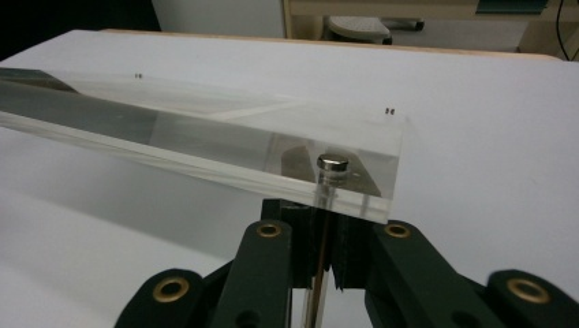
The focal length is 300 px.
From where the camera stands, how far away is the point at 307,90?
12.71 inches

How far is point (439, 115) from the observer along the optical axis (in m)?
0.27

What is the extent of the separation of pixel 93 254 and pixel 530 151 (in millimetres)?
328

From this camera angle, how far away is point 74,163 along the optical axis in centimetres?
27.0

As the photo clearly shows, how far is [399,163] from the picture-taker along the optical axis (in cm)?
23.3

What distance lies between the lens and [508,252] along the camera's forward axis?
0.566 ft

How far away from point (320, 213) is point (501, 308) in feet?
0.14

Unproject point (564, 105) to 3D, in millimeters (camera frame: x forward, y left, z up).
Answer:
(266, -248, 52)

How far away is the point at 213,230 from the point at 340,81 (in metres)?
0.22

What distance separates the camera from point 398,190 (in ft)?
0.70

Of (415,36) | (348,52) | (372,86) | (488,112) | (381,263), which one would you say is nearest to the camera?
(381,263)

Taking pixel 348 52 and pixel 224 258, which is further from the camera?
pixel 348 52

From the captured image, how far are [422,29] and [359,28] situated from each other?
45.9 centimetres

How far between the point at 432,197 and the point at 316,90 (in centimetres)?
16.9

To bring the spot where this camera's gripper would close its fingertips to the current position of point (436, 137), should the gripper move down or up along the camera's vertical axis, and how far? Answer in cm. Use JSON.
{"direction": "up", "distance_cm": 2.9}

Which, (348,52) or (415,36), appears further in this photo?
(415,36)

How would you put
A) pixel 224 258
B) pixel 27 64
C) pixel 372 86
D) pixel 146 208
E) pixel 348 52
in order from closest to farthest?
pixel 224 258 → pixel 146 208 → pixel 372 86 → pixel 348 52 → pixel 27 64

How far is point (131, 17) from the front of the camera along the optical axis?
1.23 m

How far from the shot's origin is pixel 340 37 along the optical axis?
186.2 centimetres

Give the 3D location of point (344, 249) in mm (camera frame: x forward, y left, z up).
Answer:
(76, -14, -22)

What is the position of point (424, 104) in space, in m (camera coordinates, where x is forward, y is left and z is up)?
(0.287, -0.131, 0.057)

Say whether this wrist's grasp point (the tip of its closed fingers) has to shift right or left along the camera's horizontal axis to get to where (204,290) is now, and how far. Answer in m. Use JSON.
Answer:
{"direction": "left", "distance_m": 0.025}

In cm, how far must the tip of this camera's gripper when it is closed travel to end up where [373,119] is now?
18.4

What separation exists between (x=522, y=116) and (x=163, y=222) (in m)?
0.31

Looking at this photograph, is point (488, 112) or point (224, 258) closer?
point (224, 258)

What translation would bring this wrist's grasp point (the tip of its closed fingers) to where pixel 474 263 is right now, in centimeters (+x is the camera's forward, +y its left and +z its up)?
(5.7, -9.8, -5.1)

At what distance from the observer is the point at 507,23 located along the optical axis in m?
1.80
